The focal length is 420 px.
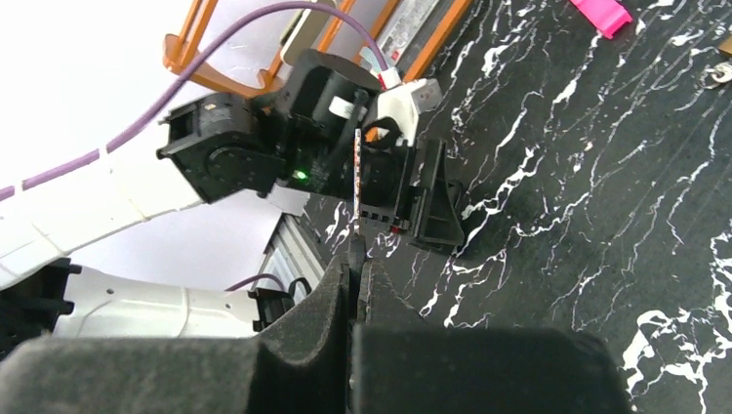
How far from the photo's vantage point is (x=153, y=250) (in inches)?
30.09

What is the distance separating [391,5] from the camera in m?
0.689

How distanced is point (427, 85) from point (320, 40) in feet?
0.611

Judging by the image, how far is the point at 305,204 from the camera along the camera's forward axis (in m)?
0.835

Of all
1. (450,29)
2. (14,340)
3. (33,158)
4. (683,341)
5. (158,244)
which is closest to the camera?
(683,341)

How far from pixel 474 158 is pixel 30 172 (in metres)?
0.628

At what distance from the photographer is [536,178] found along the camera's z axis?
1.385ft

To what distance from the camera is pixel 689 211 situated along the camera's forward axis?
0.308 m

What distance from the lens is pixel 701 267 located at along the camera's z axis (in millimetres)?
293

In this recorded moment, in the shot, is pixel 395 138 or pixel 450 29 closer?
pixel 395 138

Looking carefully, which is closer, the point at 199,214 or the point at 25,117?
the point at 25,117

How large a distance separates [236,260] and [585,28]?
704mm

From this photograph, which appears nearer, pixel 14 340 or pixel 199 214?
pixel 14 340

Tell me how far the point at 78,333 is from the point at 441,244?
1.199 feet

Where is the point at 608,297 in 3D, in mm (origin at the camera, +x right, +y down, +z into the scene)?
(200, 74, 338)

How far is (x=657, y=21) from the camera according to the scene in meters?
0.367

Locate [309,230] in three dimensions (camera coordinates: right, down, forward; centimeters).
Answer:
(-10.0, 4.4, 76.6)

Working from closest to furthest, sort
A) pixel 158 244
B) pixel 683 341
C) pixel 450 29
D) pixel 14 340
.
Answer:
pixel 683 341 → pixel 14 340 → pixel 450 29 → pixel 158 244

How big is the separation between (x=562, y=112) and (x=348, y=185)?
227 millimetres

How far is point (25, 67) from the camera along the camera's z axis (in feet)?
1.884

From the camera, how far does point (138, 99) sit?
0.646 meters

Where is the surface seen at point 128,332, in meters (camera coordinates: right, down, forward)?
(-0.238, 0.126, 0.428)

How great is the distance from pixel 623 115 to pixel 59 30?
2.239 feet
